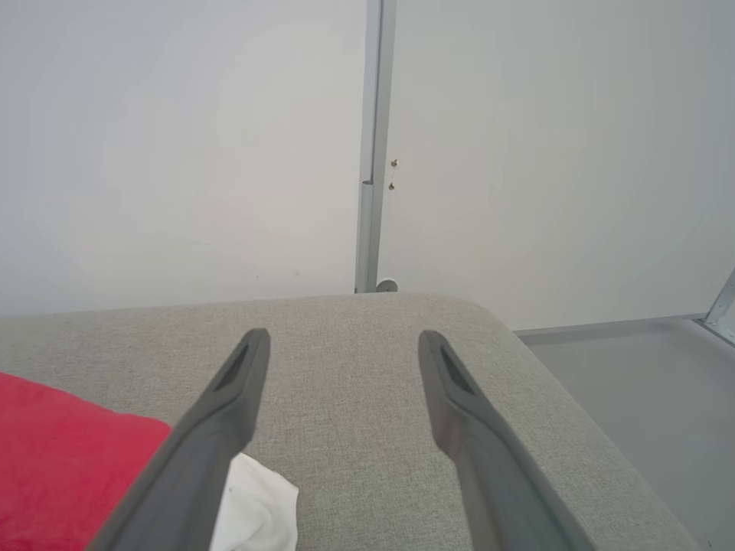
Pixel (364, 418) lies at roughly 11.6 inches from the camera.
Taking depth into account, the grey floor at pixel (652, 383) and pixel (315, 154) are 35.2 inches apart.
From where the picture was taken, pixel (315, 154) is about 21.0 inches away.
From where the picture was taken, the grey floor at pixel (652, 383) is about 34.9 inches away.
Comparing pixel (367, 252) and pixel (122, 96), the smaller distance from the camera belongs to pixel (122, 96).
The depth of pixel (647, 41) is 25.7 inches.
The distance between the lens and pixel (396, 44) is 21.8 inches.
